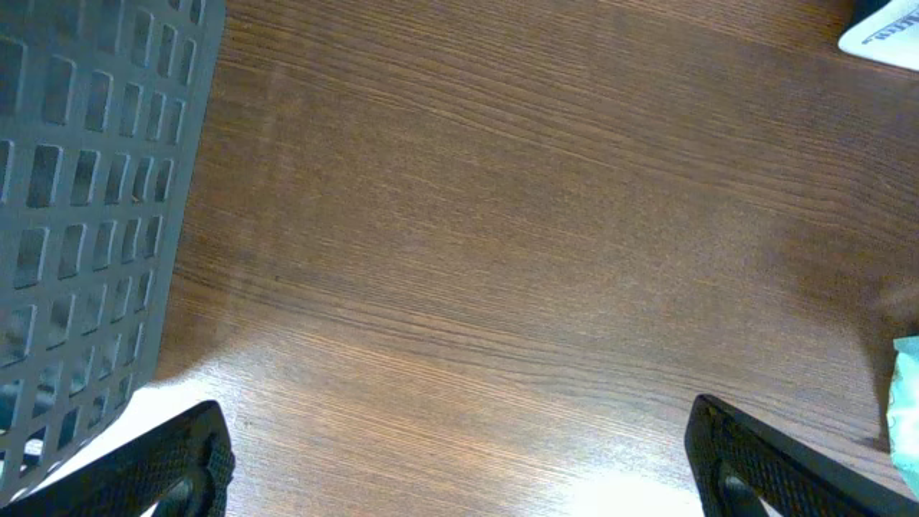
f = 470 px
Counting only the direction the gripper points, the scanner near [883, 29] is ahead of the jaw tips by 9.7 inches.
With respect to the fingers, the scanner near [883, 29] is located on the right.
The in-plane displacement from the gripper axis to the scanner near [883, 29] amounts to 10.1 inches to the right and 2.9 inches up.
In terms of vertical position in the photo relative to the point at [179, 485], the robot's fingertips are further up.
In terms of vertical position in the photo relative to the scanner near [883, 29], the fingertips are further down.
